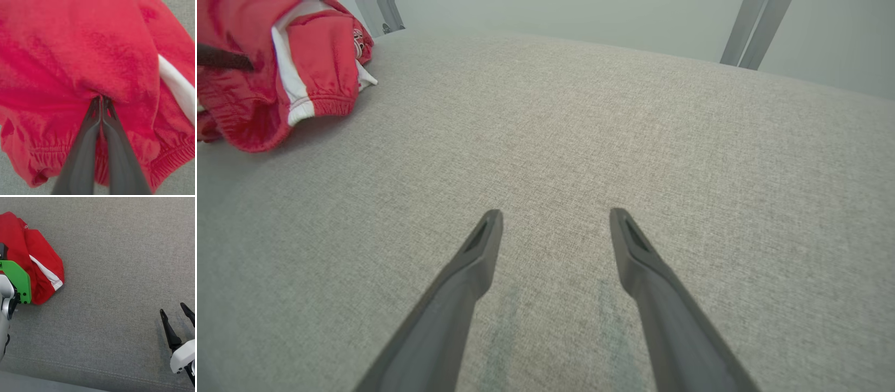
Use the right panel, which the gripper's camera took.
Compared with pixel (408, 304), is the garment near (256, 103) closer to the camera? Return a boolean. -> false
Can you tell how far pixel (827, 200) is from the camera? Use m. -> Depth: 0.162 meters.
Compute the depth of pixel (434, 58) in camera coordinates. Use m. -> Estimated at 0.346 meters.
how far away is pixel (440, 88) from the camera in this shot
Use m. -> Estimated at 0.284 meters.
